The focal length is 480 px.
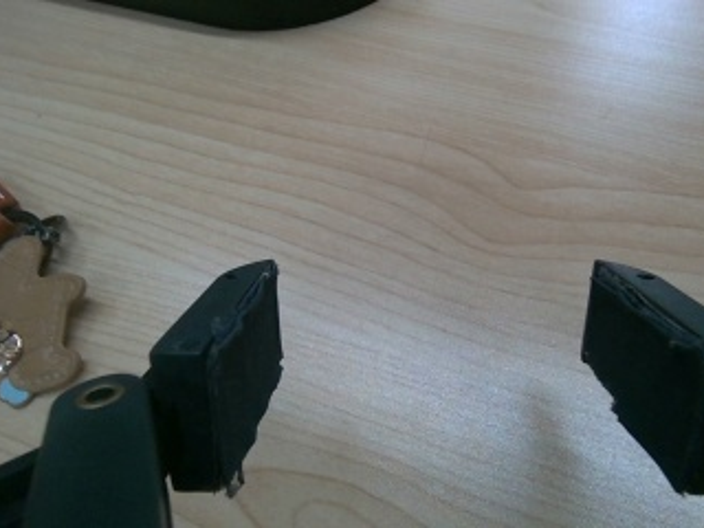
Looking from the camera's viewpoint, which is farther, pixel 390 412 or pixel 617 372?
pixel 390 412

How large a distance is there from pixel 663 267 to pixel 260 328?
124 mm

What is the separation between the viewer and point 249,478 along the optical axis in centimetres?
12.9

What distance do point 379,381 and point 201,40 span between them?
194 millimetres

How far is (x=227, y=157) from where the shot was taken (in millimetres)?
194

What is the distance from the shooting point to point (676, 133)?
164 millimetres

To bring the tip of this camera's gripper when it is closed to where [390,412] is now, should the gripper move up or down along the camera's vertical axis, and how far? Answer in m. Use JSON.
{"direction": "down", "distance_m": 0.034}

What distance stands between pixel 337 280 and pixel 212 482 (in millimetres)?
90

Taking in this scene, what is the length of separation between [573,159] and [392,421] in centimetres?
11.1

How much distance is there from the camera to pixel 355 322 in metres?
0.147

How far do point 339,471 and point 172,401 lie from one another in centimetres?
7.0

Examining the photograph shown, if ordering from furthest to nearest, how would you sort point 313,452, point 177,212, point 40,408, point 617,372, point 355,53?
point 355,53
point 177,212
point 40,408
point 313,452
point 617,372

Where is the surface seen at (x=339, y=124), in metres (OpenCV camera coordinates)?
(-0.004, -0.056, 0.193)

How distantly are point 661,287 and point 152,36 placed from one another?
0.844 feet

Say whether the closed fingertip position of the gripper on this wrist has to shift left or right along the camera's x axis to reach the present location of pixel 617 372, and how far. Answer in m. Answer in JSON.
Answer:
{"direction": "right", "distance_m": 0.031}

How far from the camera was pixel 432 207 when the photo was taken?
0.540 ft

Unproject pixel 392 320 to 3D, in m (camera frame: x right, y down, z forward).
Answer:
(0.013, 0.017, 0.145)

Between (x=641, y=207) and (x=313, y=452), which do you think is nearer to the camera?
(x=313, y=452)

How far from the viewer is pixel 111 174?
0.200m

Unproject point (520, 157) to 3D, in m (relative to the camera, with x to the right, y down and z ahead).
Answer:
(0.061, -0.039, 0.170)

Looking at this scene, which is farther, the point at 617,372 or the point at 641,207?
the point at 641,207

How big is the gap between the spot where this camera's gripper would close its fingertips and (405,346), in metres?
0.034

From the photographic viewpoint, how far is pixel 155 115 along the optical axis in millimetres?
215

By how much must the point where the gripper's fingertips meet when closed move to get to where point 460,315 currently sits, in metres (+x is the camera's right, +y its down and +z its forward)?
(0.015, 0.009, 0.031)

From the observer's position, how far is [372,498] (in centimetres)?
12.1

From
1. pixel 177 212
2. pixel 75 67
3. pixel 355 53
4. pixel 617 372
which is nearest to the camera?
pixel 617 372

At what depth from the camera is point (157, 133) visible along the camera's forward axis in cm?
20.8
